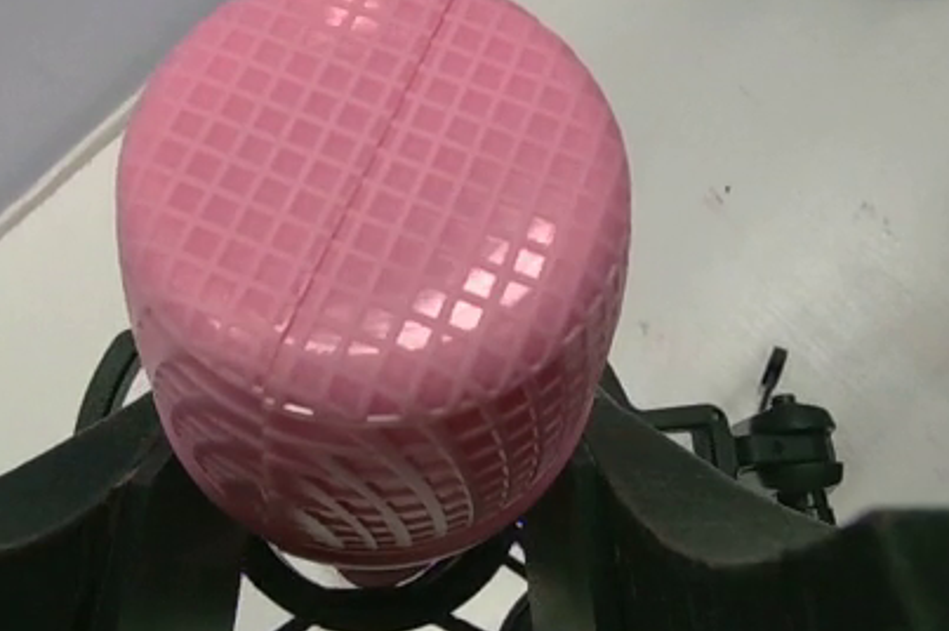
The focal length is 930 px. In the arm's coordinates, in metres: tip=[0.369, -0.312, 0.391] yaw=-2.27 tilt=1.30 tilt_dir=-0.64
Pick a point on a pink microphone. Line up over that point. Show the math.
Pink microphone: at (373, 177)
Spot straight below the gripper: (390, 350)
Offset right in the picture ≈ 0.020 m
Offset up in the picture ≈ -0.008 m (as if seen from straight overhead; perspective puts the point's pixel above the landing spot)
Picture right, in the arm's axes = (cos(yaw), sin(yaw)) = (cos(-2.27), sin(-2.27)) = (-0.644, -0.765)
Picture up, in the arm's axes = (-sin(yaw), cos(yaw)) = (0.765, -0.644)
Move = offset right * picture right + offset up * picture up = 0.020 * (-0.644, -0.765) + (-0.008) * (0.765, -0.644) = (-0.019, -0.010) m
Goal = tip + move = (0.369, -0.312) + (-0.019, -0.010) = (0.350, -0.322) m
Distance to move = sqrt((-0.019)^2 + (-0.010)^2) = 0.021 m
Lined up before the move (within 0.02 m)? 0.021 >= 0.02, so no
